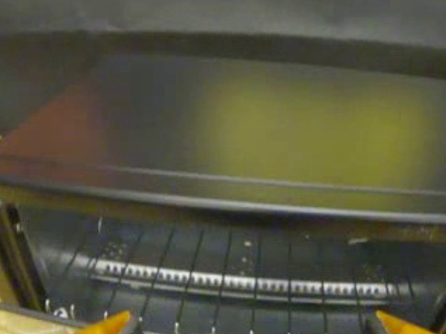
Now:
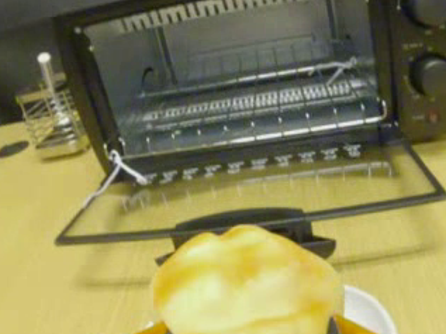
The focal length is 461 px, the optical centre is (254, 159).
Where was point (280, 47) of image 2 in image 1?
hidden
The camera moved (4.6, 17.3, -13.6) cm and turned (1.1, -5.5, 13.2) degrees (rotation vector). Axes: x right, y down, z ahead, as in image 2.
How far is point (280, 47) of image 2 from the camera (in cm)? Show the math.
In image 1: hidden, so can't triangulate
Depth by eye ≈ 53.0 cm
